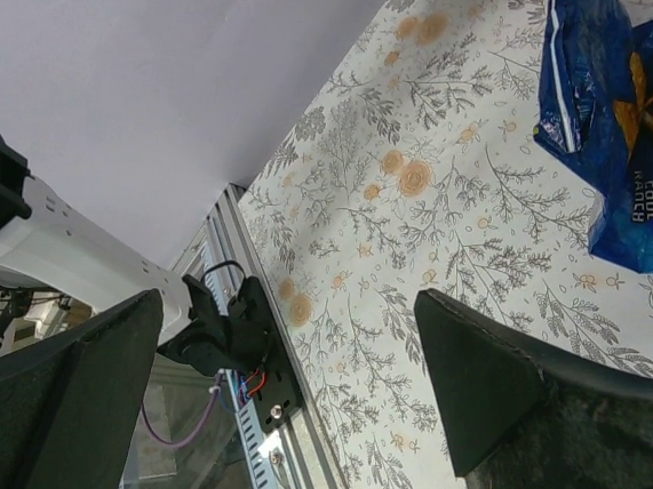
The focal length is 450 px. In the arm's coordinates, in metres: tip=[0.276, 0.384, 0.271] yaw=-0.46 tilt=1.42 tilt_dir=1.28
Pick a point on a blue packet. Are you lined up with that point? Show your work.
Blue packet: pixel (592, 127)
Going straight down, the gripper lands at: (577, 382)
Error right in the picture ≈ 0.077 m
Error up in the picture ≈ 0.101 m
Picture right, in the arm's axes = (cos(yaw), sin(yaw)) = (cos(-0.46), sin(-0.46)) = (0.896, -0.444)
Picture up, in the arm's axes = (-sin(yaw), cos(yaw)) = (0.444, 0.896)
Move = error right × picture right + error up × picture up = 0.077 × (0.896, -0.444) + 0.101 × (0.444, 0.896) = (0.114, 0.056) m
Goal = tip + move = (0.276, 0.384) + (0.114, 0.056) = (0.390, 0.440) m
Distance to move = √(0.114² + 0.056²) = 0.127 m
Lined up (within 0.02 m)? 0.127 ≥ 0.02, so no
